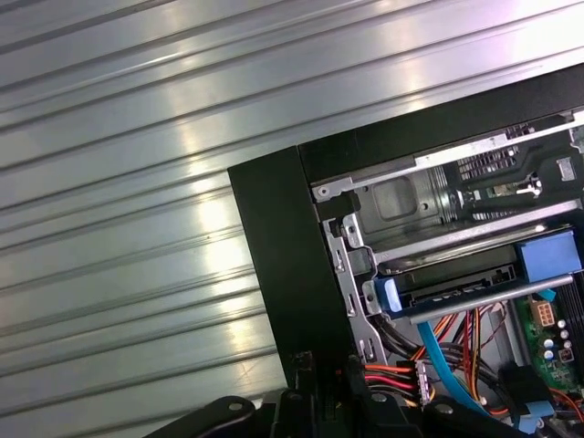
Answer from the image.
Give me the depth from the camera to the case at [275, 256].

6.9 in, roughly.

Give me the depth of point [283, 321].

6.9 in, roughly.

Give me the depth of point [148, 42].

14.1 in, roughly.

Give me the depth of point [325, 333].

6.8 in, roughly.

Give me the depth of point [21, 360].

14.4 in, roughly.

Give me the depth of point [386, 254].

7.5 in, roughly.

